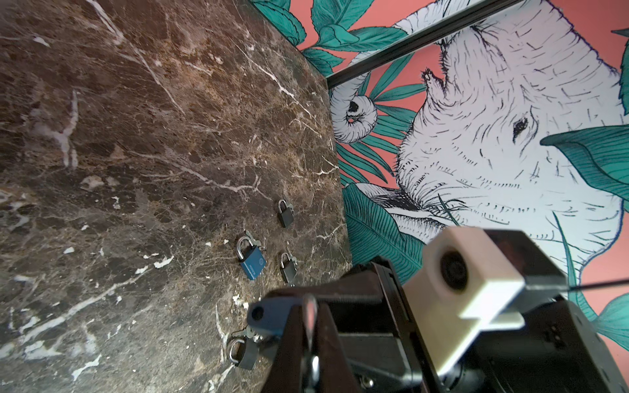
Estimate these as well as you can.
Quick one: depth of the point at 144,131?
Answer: 0.257 meters.
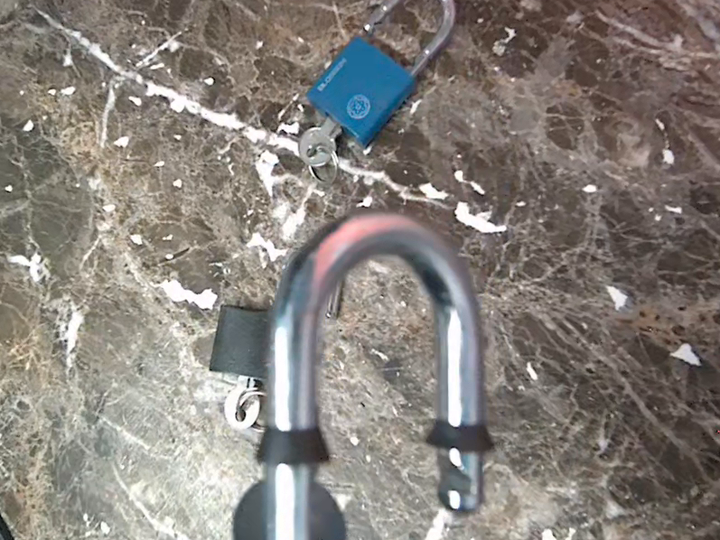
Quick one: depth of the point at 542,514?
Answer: 0.228 meters.
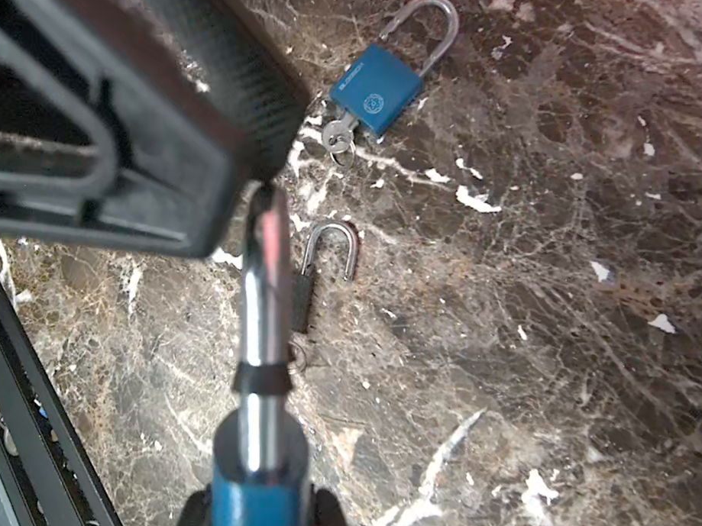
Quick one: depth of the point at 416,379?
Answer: 0.253 meters.
